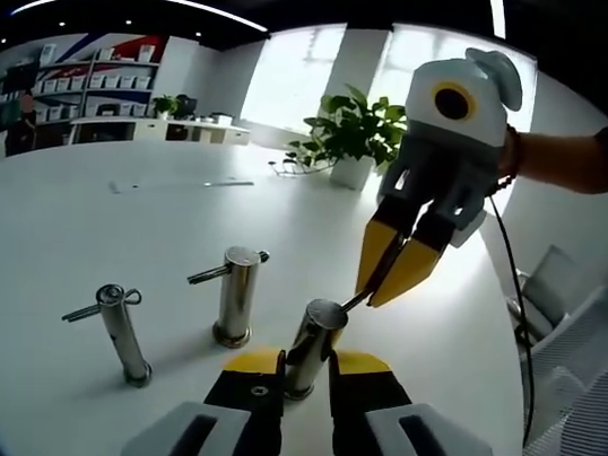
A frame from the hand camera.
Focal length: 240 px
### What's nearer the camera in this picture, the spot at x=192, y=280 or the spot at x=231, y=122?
The spot at x=192, y=280

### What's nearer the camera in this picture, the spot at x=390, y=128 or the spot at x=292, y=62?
The spot at x=390, y=128

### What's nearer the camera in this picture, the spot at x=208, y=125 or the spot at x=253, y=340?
The spot at x=253, y=340

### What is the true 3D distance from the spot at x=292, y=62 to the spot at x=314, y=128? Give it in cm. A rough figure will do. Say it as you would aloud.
Three hundred forty-four centimetres

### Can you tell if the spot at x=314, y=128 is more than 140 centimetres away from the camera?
No

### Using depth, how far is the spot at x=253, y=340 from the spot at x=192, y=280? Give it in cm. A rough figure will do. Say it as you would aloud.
Seven centimetres

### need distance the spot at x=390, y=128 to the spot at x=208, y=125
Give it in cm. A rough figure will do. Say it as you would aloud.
Three hundred centimetres

